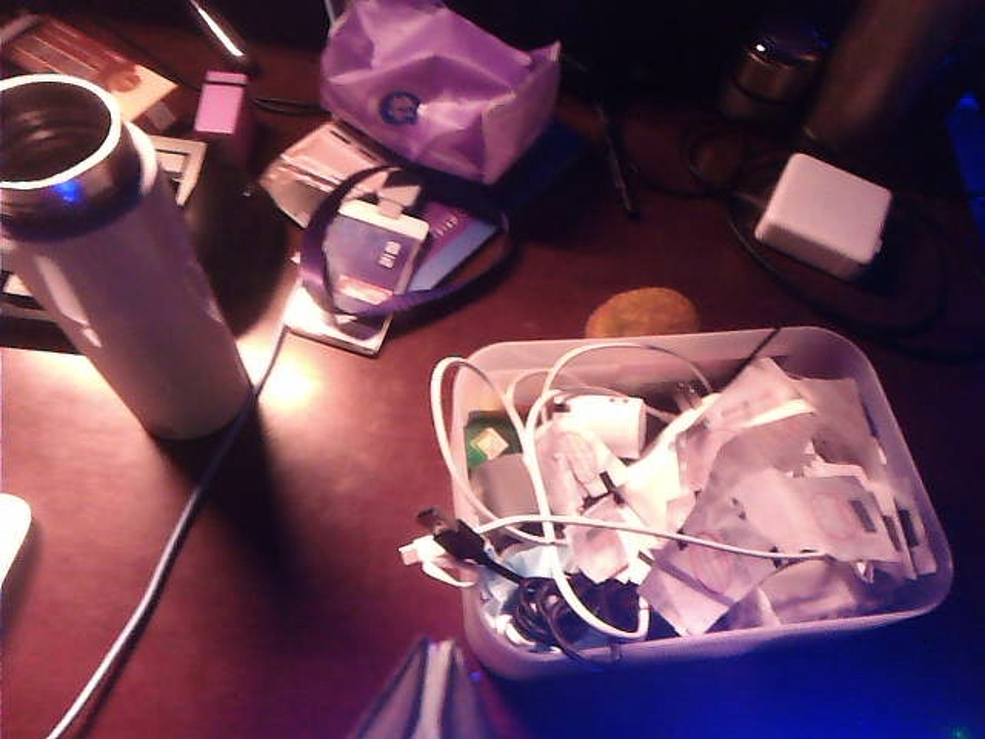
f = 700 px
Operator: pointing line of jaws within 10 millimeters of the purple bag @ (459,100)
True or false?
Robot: False.
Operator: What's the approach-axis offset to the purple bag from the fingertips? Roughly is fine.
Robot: About 408 millimeters.
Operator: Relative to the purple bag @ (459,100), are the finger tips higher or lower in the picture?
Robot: Lower.
